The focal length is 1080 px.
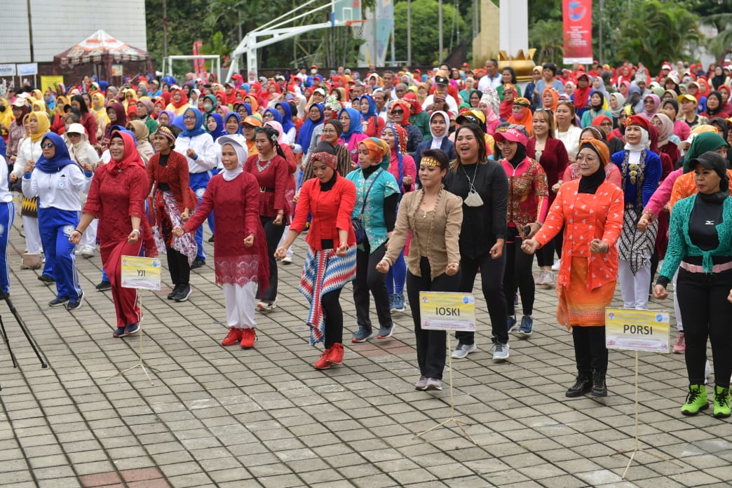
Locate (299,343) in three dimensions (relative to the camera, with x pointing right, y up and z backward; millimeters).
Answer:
(-599, -887, -9664)

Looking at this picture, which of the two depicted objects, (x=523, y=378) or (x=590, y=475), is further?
(x=523, y=378)

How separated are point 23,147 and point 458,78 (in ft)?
53.7

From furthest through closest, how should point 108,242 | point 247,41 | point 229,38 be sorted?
point 229,38 → point 247,41 → point 108,242

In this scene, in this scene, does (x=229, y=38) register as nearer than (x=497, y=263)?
No

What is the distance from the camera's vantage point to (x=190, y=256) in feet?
38.0

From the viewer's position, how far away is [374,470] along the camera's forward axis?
21.2ft

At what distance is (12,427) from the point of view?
7.43 meters

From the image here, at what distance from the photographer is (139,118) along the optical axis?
1803cm

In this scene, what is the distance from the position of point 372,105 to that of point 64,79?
93.8 ft

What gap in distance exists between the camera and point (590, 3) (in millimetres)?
34969

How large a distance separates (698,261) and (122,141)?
5379 mm

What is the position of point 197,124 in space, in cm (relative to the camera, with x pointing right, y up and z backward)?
(-208, 147, -1332)

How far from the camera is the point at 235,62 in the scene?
42750 millimetres

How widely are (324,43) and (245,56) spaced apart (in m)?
6.83

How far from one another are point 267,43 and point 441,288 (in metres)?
37.0

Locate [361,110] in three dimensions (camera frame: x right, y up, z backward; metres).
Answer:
(-0.06, 1.79, -14.52)

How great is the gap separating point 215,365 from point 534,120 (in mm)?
4142

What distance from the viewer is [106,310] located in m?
11.3

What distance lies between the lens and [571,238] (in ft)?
25.3

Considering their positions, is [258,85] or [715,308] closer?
[715,308]

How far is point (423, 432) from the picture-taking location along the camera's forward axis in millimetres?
7129

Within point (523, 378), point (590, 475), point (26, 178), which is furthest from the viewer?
point (26, 178)
